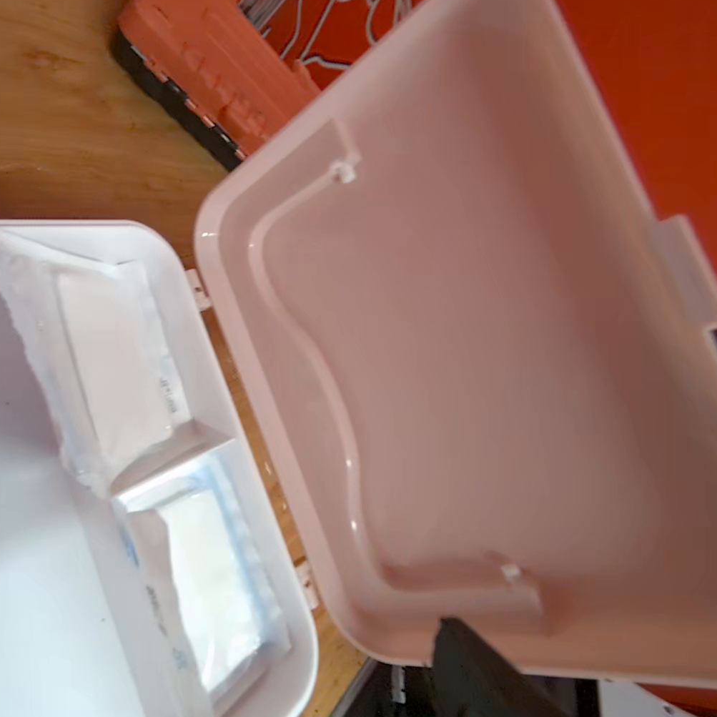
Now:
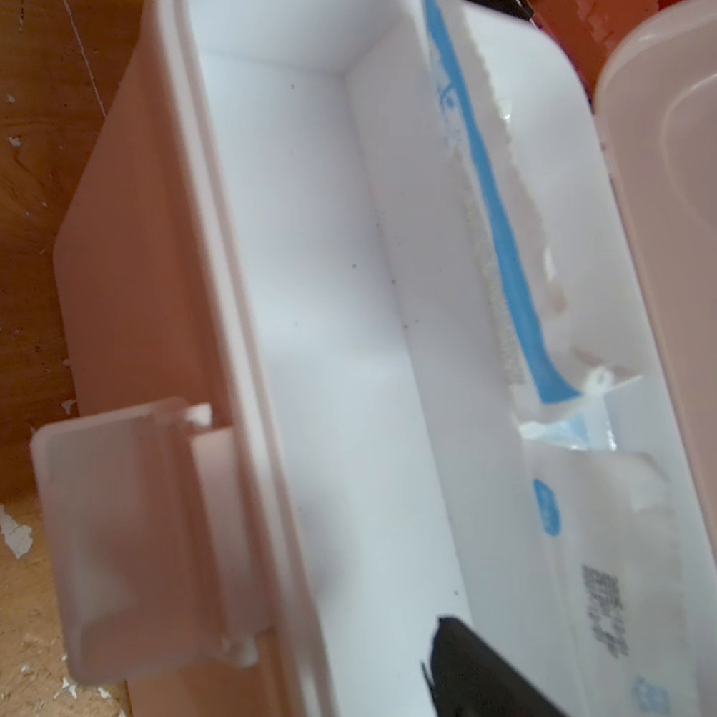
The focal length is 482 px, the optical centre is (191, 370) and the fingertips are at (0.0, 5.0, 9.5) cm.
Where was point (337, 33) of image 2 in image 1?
out of view
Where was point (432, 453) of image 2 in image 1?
[79, 523]
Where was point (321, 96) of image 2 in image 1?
out of view
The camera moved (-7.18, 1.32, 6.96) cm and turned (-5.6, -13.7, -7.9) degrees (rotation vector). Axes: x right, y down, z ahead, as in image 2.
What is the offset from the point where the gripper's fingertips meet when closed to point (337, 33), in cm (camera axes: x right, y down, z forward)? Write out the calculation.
Same point in image 1: out of view, so can't triangulate
Depth by eye: about 12.5 cm
Right of the camera: about 3.8 cm
Down from the camera: about -8.2 cm
Offset = (right, down, depth) - fingertips = (3.8, -8.2, 12.5) - (0.0, 5.0, 9.5) = (3.8, -13.2, 3.0) cm
Would the fingertips close on that exact spot? no
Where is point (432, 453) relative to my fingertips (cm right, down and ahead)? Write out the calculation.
Same point in image 1: (79, 523)
Lens distortion: small
With the camera's turn undone = (79, 523) rotated by (5.6, 13.7, 7.9) degrees = (182, 461)
Parallax in x = 182 - 432 = -250 px
Pixels from centre = 182 - 191 = -9 px
Depth = (focal length * move right - pixels from centre * move ahead) / parallax = (482 * (-7.18) - (-9) * 6.96) / (-250) = (-3460.76 - (-62.64)) / (-250) = -3398.12 / (-250) = 13.6 cm
Right of the camera = (x - centre x) * depth / focal length = (432 - 191) * 13.6 / 482 = 6.8 cm
Down from the camera = (y - centre y) * depth / focal length = (453 - 370) * 13.6 / 482 = 2.3 cm
Offset = (right, down, depth) - fingertips = (6.8, 2.3, 13.6) - (0.0, 5.0, 9.5) = (6.8, -2.7, 4.1) cm
Would the fingertips close on that exact spot? no
